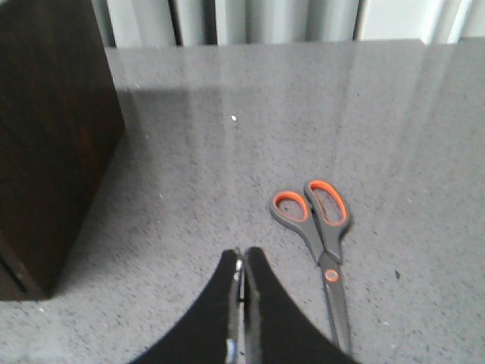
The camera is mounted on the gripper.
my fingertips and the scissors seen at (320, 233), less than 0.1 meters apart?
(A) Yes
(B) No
(B) No
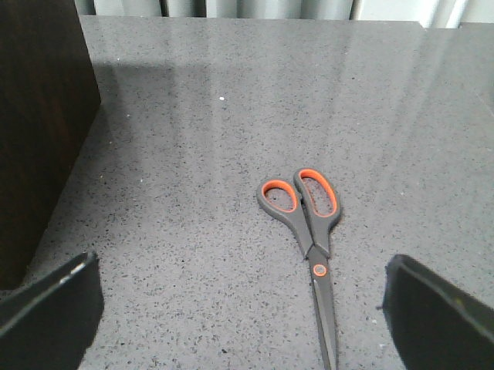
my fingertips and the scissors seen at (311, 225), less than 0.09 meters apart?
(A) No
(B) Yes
(A) No
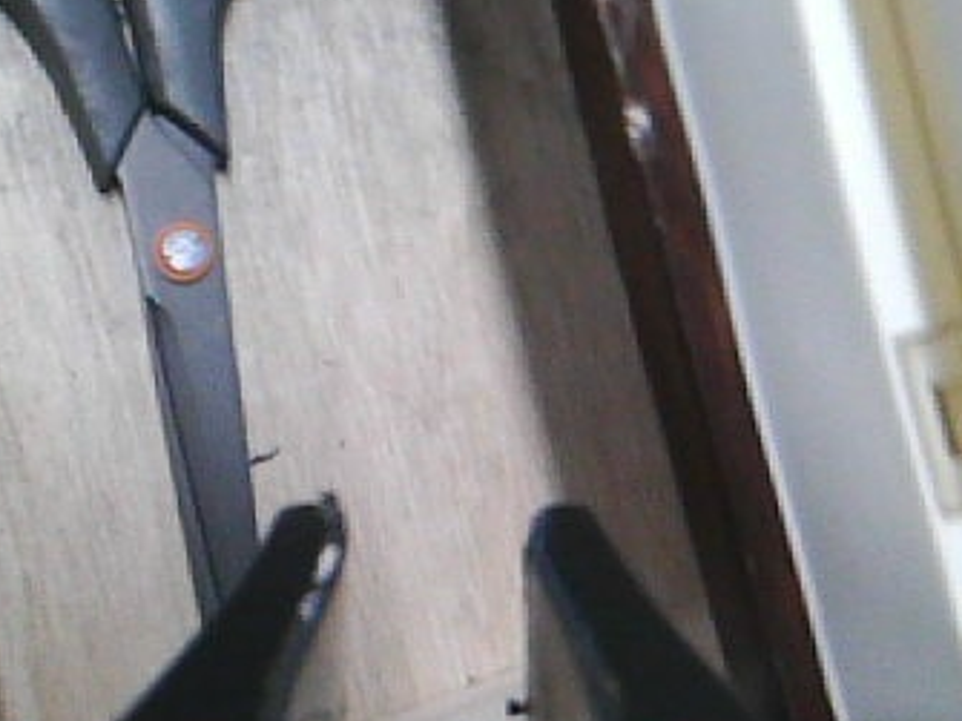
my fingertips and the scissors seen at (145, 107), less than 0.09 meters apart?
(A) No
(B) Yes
(A) No
